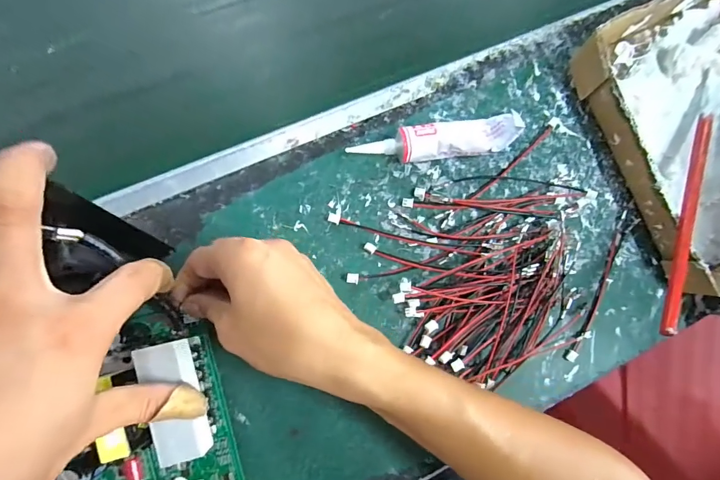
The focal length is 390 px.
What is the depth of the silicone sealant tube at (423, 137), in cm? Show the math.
Edge pixels: (344, 151), (525, 127)
True span ~ 13.9 cm
Apparent span = sqrt((525 - 344)**2 + (151 - 127)**2) = 183 px
Distance from the camera = focal length * true span / apparent span = 390 * 13.9 / 183 = 29.6 cm
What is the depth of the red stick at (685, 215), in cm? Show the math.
Edge pixels: (705, 116), (666, 336)
True span ~ 17.5 cm
Apparent span = sqrt((705 - 666)**2 + (336 - 116)**2) = 223 px
Distance from the camera = focal length * true span / apparent span = 390 * 17.5 / 223 = 30.6 cm
